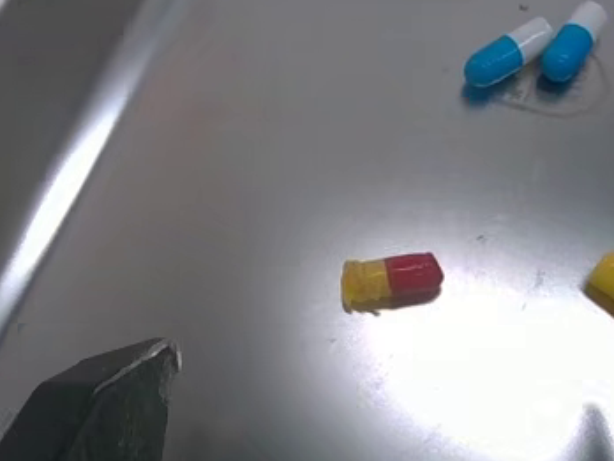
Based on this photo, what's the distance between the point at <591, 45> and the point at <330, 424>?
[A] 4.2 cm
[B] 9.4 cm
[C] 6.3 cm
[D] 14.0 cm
B
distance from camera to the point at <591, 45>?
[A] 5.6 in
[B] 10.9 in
A
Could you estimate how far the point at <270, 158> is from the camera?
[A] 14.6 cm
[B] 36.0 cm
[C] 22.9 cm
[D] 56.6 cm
A
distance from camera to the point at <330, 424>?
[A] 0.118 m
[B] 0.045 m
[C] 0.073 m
A
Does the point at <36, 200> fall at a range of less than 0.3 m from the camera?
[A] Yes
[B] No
A
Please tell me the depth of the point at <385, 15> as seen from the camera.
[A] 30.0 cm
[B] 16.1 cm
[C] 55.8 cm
B
